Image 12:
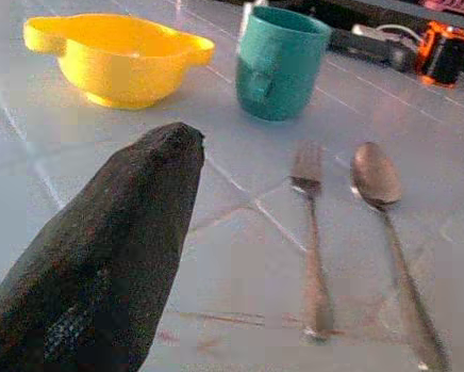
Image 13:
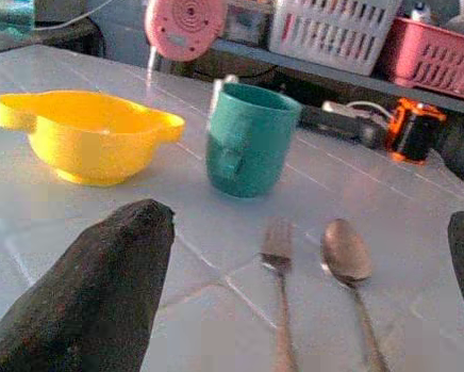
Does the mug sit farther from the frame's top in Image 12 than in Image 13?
no
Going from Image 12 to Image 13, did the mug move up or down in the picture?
down
